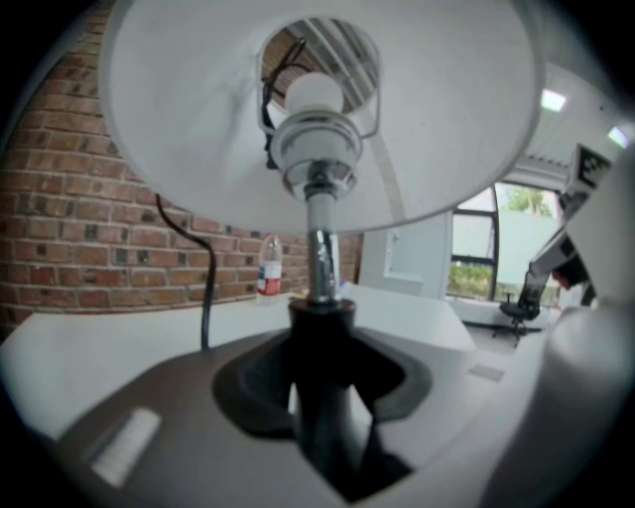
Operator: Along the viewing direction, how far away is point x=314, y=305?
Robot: It's about 7.9 centimetres away.
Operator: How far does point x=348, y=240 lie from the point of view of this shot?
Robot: I'd say 133.6 centimetres.
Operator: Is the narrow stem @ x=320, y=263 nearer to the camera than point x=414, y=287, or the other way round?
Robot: The narrow stem @ x=320, y=263 is closest.
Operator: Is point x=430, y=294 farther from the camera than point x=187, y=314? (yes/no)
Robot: Yes.
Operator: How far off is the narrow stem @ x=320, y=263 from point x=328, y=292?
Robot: Looks like 1.7 centimetres.
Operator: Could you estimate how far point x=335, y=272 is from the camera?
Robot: Point x=335, y=272 sits about 8.6 centimetres away.
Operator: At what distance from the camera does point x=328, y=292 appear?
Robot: 8.2 centimetres from the camera.
